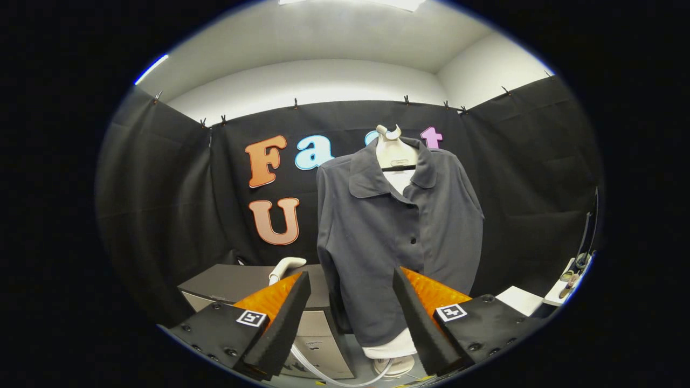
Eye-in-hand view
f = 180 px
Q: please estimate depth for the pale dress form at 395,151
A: 455 mm
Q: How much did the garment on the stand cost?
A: I can't tell from a photo.
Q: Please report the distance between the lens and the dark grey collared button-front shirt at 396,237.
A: 412 mm
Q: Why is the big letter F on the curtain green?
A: It's orange, not green.
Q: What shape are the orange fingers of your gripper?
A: They are wedge-shaped, tapering toward the tips.
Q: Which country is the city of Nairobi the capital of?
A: Nairobi is the capital of Kenya.
